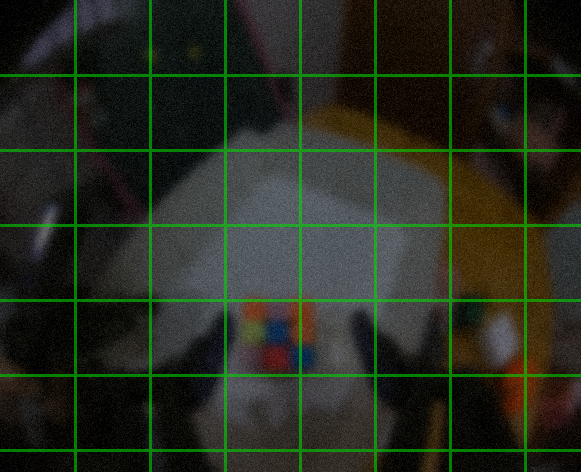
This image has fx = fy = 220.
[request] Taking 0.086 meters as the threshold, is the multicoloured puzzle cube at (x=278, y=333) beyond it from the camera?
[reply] yes
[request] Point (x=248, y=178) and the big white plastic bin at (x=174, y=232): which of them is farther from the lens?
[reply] point (x=248, y=178)
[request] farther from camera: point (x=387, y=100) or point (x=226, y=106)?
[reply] point (x=387, y=100)
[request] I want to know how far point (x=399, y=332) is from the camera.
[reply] 0.157 meters
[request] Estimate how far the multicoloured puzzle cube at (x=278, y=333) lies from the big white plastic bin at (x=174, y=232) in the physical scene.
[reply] 0.147 meters
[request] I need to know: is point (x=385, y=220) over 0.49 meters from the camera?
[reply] no
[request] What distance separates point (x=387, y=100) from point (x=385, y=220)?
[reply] 1.265 meters
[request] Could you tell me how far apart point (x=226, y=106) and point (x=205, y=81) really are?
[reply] 0.087 meters
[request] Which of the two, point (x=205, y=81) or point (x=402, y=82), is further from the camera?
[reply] point (x=402, y=82)
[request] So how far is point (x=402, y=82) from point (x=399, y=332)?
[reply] 1.393 meters
